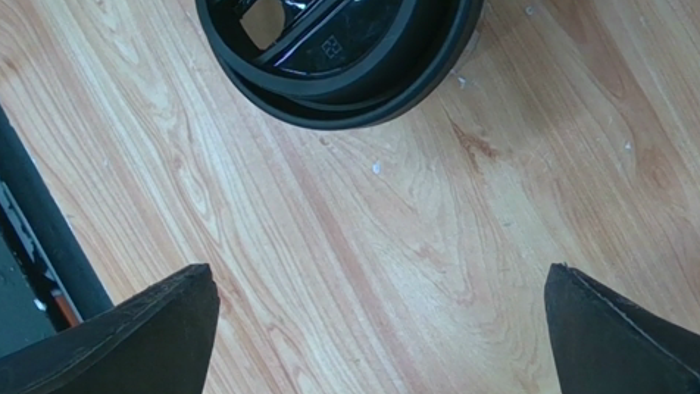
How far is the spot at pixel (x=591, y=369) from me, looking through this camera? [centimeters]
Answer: about 11.2 cm
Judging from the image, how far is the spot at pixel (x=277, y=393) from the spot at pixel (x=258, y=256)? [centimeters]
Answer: about 6.9 cm
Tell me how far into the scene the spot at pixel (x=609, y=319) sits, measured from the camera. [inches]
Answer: about 4.1 in
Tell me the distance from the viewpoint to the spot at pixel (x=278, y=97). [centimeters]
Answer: about 18.8 cm
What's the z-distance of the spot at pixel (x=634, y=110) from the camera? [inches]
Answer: about 10.0 in
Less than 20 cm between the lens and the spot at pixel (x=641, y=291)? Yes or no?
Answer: no
